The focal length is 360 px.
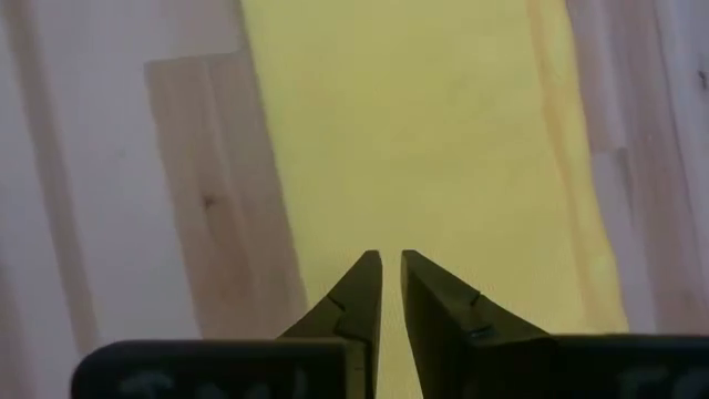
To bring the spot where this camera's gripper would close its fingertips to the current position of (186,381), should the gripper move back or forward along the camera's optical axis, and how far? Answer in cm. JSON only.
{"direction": "back", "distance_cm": 7.3}

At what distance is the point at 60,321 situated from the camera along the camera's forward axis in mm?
135

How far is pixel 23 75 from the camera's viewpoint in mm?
135

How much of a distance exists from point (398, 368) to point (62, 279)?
14.0 cm

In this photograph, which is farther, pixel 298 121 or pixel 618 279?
pixel 618 279

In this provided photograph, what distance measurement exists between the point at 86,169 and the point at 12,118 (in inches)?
1.23

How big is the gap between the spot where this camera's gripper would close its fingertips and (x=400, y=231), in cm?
5.1

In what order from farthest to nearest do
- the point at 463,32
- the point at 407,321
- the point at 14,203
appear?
the point at 463,32 > the point at 14,203 > the point at 407,321

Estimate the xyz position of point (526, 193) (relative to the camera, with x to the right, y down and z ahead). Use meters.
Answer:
(0.080, -0.004, 0.169)

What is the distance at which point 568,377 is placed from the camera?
36 millimetres

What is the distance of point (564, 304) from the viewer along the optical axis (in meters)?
0.171

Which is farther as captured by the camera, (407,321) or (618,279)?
(618,279)

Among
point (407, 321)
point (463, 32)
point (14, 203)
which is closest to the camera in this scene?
point (407, 321)

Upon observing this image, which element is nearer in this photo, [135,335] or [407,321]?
[407,321]

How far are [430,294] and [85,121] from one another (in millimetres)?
145

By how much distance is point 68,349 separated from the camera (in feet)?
0.445

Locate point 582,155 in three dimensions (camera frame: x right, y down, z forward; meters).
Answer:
(0.114, -0.023, 0.180)

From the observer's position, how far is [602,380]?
0.036m

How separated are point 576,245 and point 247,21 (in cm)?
18.3

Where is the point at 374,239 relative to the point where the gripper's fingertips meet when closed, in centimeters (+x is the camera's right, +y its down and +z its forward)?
(-0.2, -0.1, 5.0)

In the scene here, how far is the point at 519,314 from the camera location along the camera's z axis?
6.53 inches

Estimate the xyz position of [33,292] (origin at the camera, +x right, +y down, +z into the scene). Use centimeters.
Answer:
(-12.1, 3.4, 13.4)

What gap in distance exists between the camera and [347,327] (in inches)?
2.42

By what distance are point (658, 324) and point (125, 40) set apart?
0.287 meters

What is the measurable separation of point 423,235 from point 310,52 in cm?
9.4

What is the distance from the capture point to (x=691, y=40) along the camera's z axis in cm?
19.5

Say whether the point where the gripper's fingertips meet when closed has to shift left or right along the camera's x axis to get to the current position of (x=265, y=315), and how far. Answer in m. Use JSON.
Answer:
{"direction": "left", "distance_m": 0.048}
